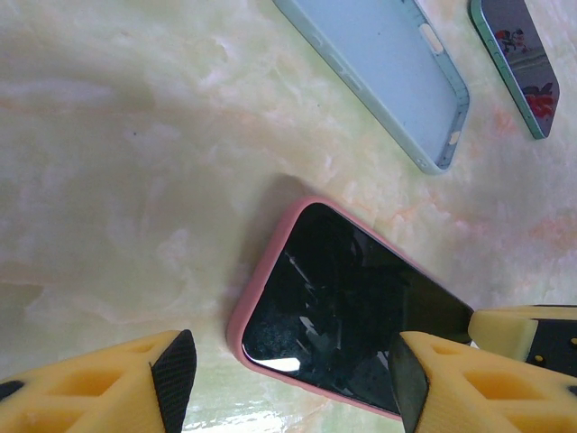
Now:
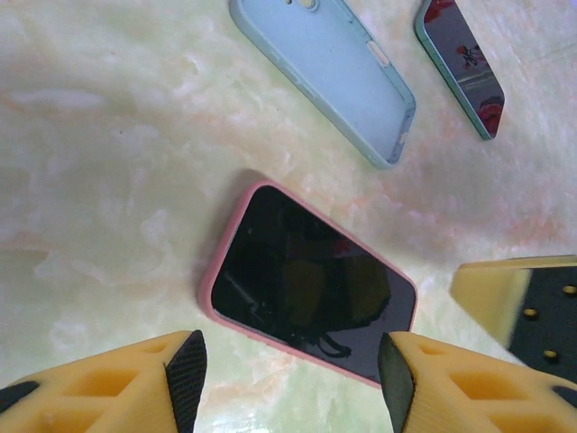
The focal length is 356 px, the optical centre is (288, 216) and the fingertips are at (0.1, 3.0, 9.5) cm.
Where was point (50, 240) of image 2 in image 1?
[45, 271]
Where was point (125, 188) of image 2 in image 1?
[139, 204]
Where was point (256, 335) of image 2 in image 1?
[292, 380]
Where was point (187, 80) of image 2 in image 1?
[216, 68]
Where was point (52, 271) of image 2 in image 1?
[48, 309]
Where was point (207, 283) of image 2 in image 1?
[240, 319]
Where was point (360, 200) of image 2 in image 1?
[405, 211]
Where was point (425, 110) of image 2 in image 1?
[477, 105]
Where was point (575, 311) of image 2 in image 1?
out of view
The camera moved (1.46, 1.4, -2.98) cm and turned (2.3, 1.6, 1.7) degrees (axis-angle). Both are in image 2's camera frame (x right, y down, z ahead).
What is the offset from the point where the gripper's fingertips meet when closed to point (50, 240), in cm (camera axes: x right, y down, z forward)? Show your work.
Same point in image 1: (45, 271)
Lens distortion: small
With the camera's turn undone = (45, 271) rotated by (-2.3, -1.6, -1.7) degrees = (30, 295)
Shift in y = 295 - 240 = 55 px
Pixels from centre = 295 - 216 = 79 px
Depth = (focal length * move down - pixels from centre * move ahead) / shift = (356 * 1.4 - 79 * (-2.98)) / 55 = (498.4 - (-235.42)) / 55 = 733.82 / 55 = 13.3 cm
Right of the camera = (x - centre x) * depth / focal length = (50 - 288) * 13.3 / 356 = -8.9 cm
Down from the camera = (y - centre y) * depth / focal length = (240 - 216) * 13.3 / 356 = 0.9 cm
From the fingertips = (right, down, depth) - fingertips = (-8.9, 0.9, 13.3) - (0.1, 3.0, 9.5) = (-9.0, -2.1, 3.8) cm
Between the fingers? no
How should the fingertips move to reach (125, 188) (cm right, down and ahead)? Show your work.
Same point in image 1: (139, 204)
Lens distortion: small
With the camera's turn undone = (139, 204) rotated by (-2.3, -1.6, -1.7) degrees = (127, 223)
Shift in y = 223 - 188 = 35 px
Pixels from centre = 223 - 216 = 7 px
Depth = (focal length * move down - pixels from centre * move ahead) / shift = (356 * 1.4 - 7 * (-2.98)) / 35 = (498.4 - (-20.86)) / 35 = 519.26 / 35 = 14.8 cm
Right of the camera = (x - centre x) * depth / focal length = (125 - 288) * 14.8 / 356 = -6.8 cm
Down from the camera = (y - centre y) * depth / focal length = (188 - 216) * 14.8 / 356 = -1.2 cm
From the fingertips = (right, down, depth) - fingertips = (-6.8, -1.2, 14.8) - (0.1, 3.0, 9.5) = (-6.9, -4.2, 5.3) cm
Between the fingers? no
